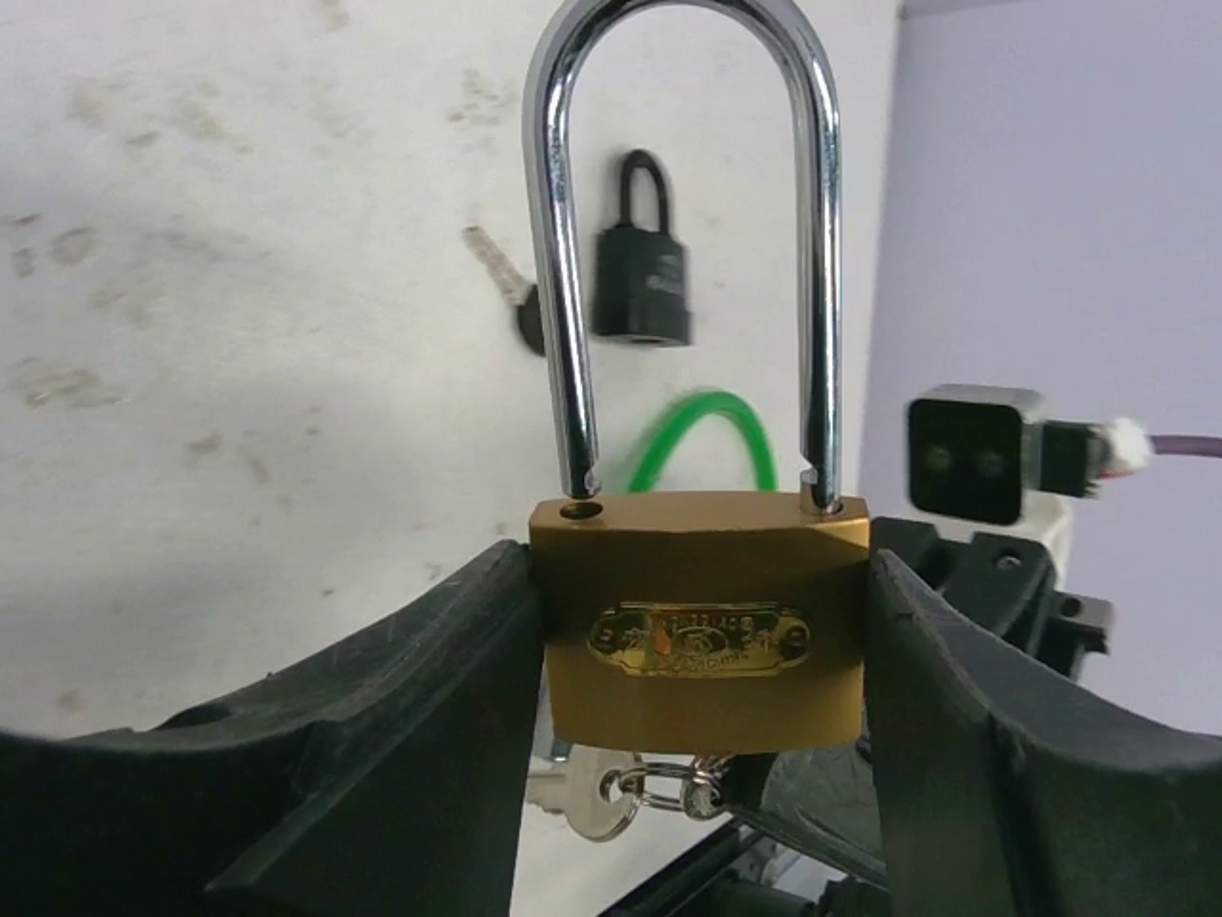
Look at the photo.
Question: Once the picture is rotated 180 degrees, which would have the larger top-origin y pixel value, the brass padlock at pixel 701,587 or the black padlock at pixel 640,300?
Answer: the black padlock

Question: Ranking the objects by how close they appear to the image's bottom edge, closest first, does the black padlock at pixel 640,300 rank above the brass padlock at pixel 701,587?
Answer: no

